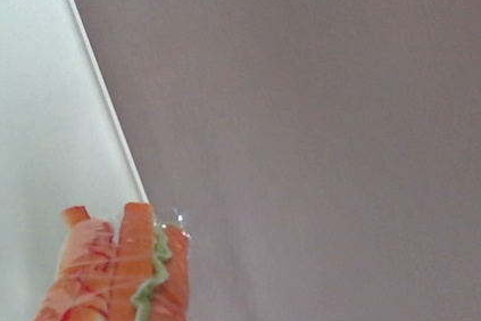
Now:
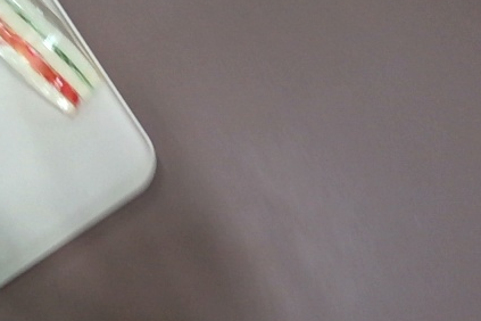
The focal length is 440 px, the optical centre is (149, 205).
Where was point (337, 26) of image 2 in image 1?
[420, 209]
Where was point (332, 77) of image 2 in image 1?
[402, 267]
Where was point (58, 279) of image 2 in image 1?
out of view
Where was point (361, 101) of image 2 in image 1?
[425, 303]
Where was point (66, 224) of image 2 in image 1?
out of view
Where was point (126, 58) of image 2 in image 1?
[169, 173]
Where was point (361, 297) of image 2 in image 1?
out of view
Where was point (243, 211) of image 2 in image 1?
out of view
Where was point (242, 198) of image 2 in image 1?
out of view
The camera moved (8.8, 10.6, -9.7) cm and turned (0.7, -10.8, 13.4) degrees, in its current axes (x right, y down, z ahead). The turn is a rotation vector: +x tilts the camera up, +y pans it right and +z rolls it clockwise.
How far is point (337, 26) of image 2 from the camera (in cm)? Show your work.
Same point in image 1: (420, 209)
Lens distortion: small
Without the rotation = (420, 209) rotated by (-0.7, 10.8, -13.4) degrees = (543, 132)
Shift in x = 543 − 337 = 206 px
Pixels from centre = 543 − 149 = 394 px
Depth = (focal length × move right − pixels from centre × move ahead) / shift = (440 × 8.8 − 394 × (-9.7)) / 206 = (3872 − (-3821.8)) / 206 = 7693.8 / 206 = 37.3 cm
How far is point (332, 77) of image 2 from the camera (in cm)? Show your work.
Same point in image 1: (402, 267)
Lens distortion: small
Without the rotation = (402, 267) rotated by (-0.7, 10.8, -13.4) degrees = (537, 202)
Shift in x = 537 − 332 = 205 px
Pixels from centre = 537 − 149 = 388 px
Depth = (focal length × move right − pixels from centre × move ahead) / shift = (440 × 8.8 − 388 × (-9.7)) / 205 = (3872 − (-3763.6)) / 205 = 7635.6 / 205 = 37.2 cm
